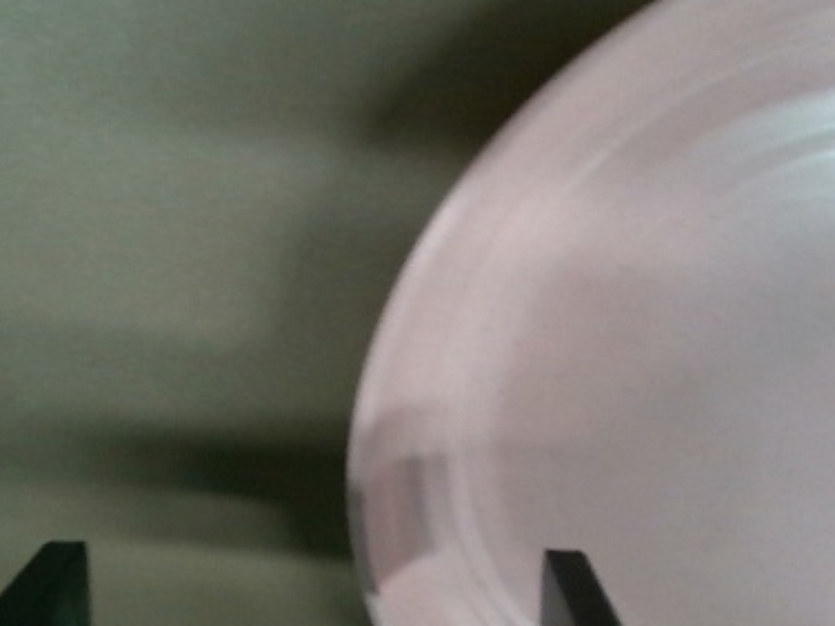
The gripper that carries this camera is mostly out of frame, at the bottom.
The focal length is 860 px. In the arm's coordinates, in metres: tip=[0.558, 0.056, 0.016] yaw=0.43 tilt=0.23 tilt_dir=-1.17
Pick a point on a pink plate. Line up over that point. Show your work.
Pink plate: at (725, 336)
Spot straight below the gripper: (320, 542)
Gap right in the image ≈ 0.080 m
Gap up in the image ≈ 0.047 m
Image right, in the arm's axes = (cos(yaw), sin(yaw)) = (cos(0.43), sin(0.43)) = (0.909, 0.417)
Image up, in the arm's axes = (-sin(yaw), cos(yaw)) = (-0.417, 0.909)
Move = gap right * image right + gap up * image up = 0.080 * (0.909, 0.417) + 0.047 * (-0.417, 0.909) = (0.053, 0.076) m
Target = tip + move = (0.558, 0.056) + (0.053, 0.076) = (0.611, 0.132) m
Length of the move = sqrt(0.053^2 + 0.076^2) = 0.093 m
Lined up to begin with (within 0.02 m)? 0.093 >= 0.02, so no
